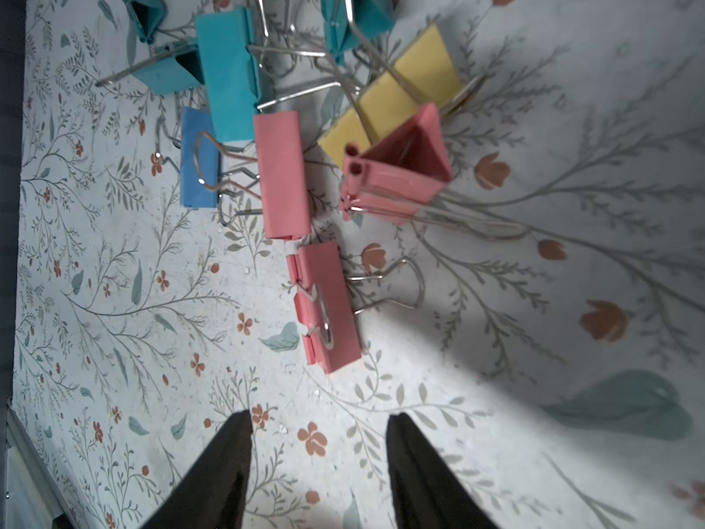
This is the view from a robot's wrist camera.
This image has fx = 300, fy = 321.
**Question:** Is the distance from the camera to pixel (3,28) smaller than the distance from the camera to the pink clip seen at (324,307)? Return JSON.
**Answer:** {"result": false}

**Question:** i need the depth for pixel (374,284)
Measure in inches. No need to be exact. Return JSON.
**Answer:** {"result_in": 5}

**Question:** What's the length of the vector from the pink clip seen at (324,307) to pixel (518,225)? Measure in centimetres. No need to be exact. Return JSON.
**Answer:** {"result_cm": 8}

